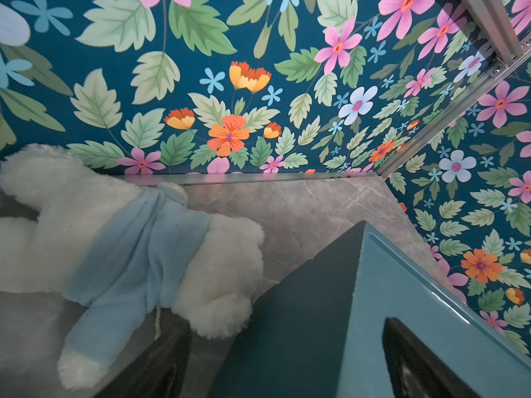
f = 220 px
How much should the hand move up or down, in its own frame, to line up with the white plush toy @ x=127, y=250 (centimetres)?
down by 4.1 cm
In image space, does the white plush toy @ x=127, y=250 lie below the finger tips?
no
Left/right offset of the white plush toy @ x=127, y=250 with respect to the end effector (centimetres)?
left by 15.1 cm
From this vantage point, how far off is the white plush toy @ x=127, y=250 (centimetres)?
20.5 cm
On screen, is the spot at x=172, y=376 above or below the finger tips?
below
